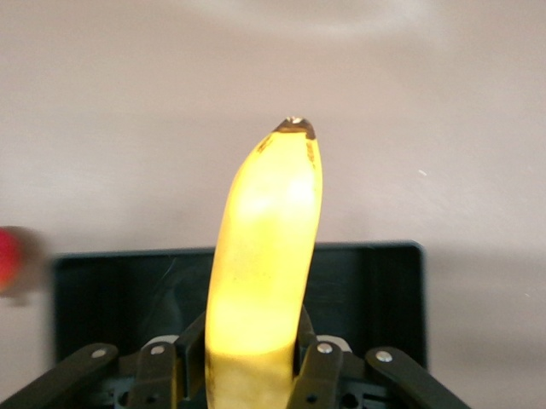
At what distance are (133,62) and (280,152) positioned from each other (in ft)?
1.10

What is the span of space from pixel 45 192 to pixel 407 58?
0.44 meters

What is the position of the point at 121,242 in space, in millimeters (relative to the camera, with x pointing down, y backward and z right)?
(38, -364, -170)

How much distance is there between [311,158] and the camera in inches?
4.66

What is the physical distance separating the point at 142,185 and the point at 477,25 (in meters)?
0.44

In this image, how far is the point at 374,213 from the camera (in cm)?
38.4

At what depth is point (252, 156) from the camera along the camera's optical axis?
0.12 metres

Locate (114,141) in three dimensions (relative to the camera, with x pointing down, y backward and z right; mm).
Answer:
(-75, -367, -179)

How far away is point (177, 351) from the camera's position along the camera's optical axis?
116 mm

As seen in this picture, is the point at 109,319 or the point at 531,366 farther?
the point at 531,366

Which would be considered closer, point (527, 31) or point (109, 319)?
point (109, 319)

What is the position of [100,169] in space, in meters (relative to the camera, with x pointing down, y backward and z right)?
(-0.043, -0.364, -0.195)

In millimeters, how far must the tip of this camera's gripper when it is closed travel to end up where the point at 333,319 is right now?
235

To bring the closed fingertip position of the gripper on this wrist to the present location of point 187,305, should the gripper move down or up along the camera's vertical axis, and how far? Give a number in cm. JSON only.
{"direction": "down", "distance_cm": 4.6}

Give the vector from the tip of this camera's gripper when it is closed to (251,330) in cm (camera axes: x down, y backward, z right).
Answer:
(-2.0, 5.0, 0.2)

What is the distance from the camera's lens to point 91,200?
36.3cm

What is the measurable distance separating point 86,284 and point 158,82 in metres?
0.23

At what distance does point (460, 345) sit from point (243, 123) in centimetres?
36.2

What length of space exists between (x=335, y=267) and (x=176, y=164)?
21.5 cm

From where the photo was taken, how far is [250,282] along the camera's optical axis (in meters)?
0.11

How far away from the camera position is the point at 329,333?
1.234ft

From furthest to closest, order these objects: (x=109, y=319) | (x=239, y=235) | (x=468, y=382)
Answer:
(x=468, y=382) → (x=109, y=319) → (x=239, y=235)

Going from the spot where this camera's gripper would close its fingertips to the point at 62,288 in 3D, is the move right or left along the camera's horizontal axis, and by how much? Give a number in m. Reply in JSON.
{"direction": "left", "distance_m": 0.177}

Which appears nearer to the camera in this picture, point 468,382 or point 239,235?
point 239,235

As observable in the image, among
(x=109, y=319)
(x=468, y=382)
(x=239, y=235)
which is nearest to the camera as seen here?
(x=239, y=235)

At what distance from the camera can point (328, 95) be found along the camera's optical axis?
1.263 feet

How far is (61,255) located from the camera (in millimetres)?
358
